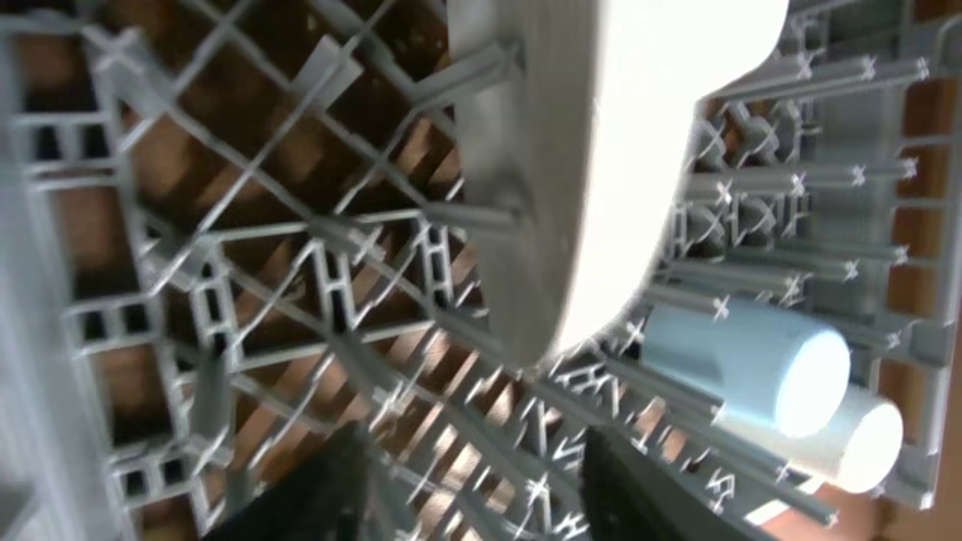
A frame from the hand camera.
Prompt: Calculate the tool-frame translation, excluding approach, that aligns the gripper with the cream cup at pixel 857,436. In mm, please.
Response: The in-plane displacement from the gripper axis to the cream cup at pixel 857,436 amounts to 209 millimeters to the right and 122 millimeters down.

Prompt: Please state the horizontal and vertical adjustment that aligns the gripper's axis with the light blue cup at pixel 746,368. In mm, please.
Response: The in-plane displacement from the gripper axis to the light blue cup at pixel 746,368 amounts to 132 millimeters to the right and 71 millimeters down.

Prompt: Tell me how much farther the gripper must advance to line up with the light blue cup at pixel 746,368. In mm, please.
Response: The light blue cup at pixel 746,368 is 126 millimeters ahead.

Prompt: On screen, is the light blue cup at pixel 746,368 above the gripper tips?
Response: Yes.

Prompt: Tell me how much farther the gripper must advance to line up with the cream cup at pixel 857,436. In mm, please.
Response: Approximately 134 millimeters.

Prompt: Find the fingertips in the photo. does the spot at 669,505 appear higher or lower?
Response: The spot at 669,505 is lower in the photo.

